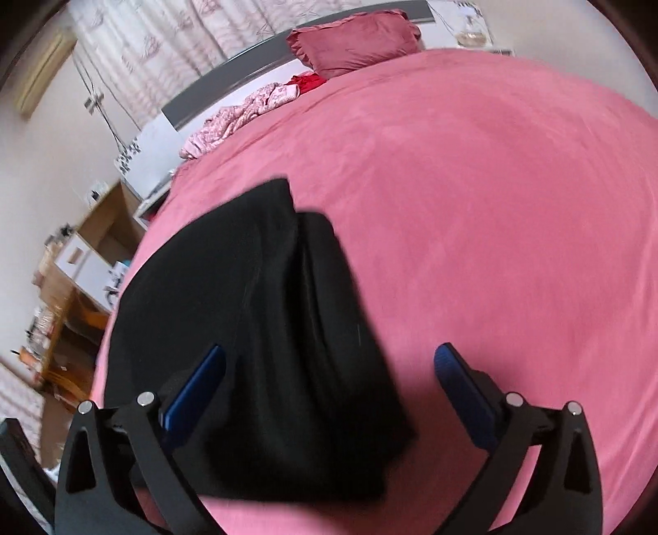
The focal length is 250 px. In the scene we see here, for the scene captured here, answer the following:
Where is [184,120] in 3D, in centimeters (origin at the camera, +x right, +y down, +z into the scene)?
(-87.8, -96.9, 114.3)

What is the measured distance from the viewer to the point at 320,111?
0.572 m

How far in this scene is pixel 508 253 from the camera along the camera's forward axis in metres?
0.154

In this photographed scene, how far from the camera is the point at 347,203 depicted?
0.261 meters

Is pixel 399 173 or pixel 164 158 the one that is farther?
pixel 164 158

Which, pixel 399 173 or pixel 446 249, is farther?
pixel 399 173

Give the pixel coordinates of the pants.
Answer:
(246, 309)

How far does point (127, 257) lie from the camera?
1.654 meters

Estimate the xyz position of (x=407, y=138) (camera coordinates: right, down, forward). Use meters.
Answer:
(0.113, -0.198, 0.305)

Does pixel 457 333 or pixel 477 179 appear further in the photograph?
pixel 477 179

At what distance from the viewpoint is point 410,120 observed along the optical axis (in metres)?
0.342

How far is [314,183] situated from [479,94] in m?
0.402

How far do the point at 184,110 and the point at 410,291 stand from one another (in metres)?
1.669

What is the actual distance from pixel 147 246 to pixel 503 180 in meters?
0.722

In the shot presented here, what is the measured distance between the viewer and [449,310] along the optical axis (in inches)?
5.96

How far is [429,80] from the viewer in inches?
19.01

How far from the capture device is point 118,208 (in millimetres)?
1456

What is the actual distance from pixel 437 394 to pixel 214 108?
1670 mm
